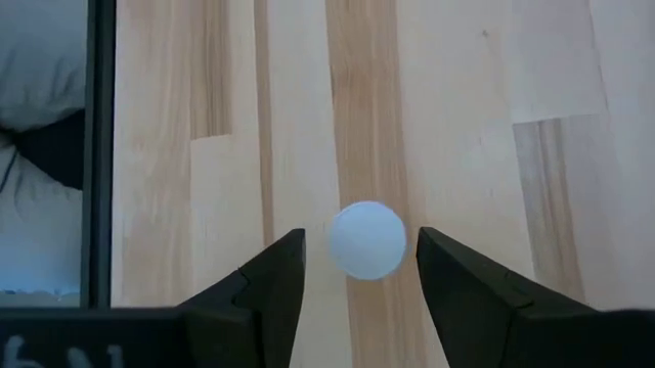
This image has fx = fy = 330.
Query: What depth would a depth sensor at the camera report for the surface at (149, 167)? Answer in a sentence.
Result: That's 7.9 in.
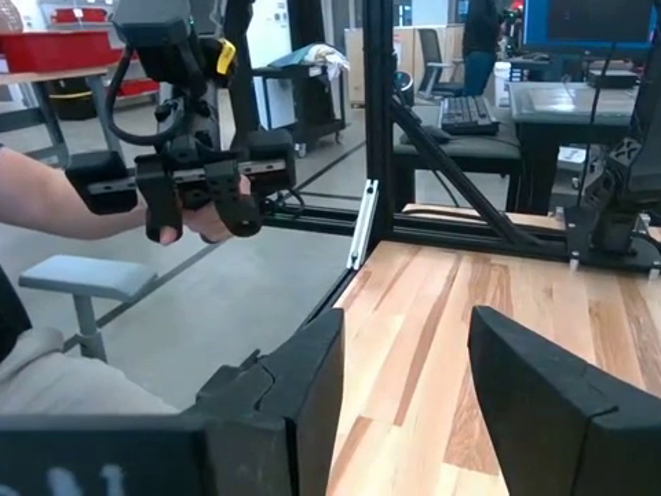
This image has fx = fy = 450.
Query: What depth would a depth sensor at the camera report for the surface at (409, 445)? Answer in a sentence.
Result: That's 15.3 in.
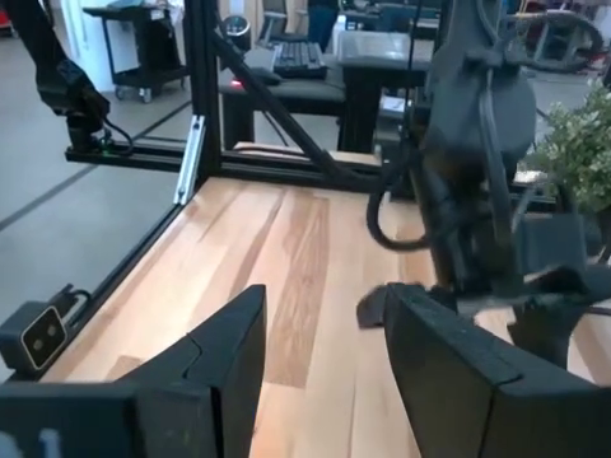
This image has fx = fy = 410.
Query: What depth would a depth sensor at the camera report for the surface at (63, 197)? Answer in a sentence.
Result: That's 90.4 in.
